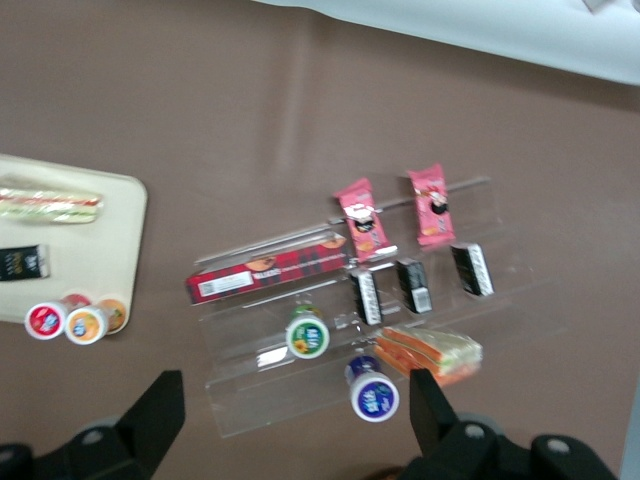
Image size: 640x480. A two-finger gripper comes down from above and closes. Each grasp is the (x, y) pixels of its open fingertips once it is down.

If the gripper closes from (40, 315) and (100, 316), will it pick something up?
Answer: No

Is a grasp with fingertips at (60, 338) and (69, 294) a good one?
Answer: Yes

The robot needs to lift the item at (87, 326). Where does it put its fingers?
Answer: [[82, 347], [84, 291]]

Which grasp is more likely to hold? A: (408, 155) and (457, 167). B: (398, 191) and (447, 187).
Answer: B

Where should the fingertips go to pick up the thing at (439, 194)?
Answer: [[401, 204], [450, 212]]

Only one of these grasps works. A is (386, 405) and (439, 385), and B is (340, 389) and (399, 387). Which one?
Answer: B

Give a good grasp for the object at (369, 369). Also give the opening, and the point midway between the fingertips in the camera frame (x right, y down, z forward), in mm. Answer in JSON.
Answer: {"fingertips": [[342, 401], [398, 375]], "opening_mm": 76, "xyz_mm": [57, 184, 478]}

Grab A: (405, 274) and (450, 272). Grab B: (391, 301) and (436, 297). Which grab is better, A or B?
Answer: B

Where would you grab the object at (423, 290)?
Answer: [[391, 290], [432, 281]]

